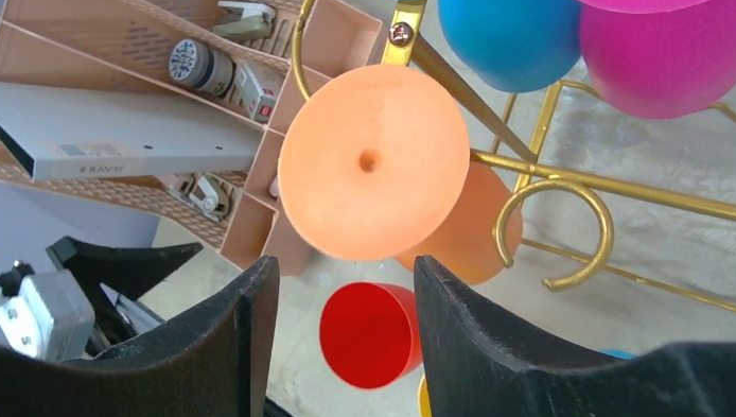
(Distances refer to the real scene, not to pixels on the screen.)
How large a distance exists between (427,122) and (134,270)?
312 millimetres

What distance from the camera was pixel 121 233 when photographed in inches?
28.70

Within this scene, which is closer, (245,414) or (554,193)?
(245,414)

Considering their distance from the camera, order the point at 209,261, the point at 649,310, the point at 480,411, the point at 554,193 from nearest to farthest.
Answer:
the point at 480,411
the point at 649,310
the point at 554,193
the point at 209,261

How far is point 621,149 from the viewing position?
43.4cm

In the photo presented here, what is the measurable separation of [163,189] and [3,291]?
1.574ft

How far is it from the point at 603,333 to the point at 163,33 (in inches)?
25.75

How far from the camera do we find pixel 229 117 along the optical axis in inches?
24.95

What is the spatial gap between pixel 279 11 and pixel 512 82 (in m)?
0.472

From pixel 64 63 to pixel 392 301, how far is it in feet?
1.617

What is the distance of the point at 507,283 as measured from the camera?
47.0 centimetres

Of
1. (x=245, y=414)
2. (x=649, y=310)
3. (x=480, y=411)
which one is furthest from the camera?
(x=649, y=310)

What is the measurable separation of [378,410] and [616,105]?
1.335 ft

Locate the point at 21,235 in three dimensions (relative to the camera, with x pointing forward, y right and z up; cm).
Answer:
(60.6, -47.5, -3.6)

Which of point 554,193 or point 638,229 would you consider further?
point 554,193

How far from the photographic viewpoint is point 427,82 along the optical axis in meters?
0.164

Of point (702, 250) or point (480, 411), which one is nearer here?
point (480, 411)

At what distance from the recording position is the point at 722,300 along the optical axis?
386 mm

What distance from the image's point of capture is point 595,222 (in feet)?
1.436

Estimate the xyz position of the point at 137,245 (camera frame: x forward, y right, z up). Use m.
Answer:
(0.758, -0.390, -0.063)

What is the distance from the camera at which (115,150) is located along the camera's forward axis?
0.421 m

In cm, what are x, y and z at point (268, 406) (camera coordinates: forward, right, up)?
(59.3, -13.1, -26.0)

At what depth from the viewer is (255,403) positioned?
10.9cm
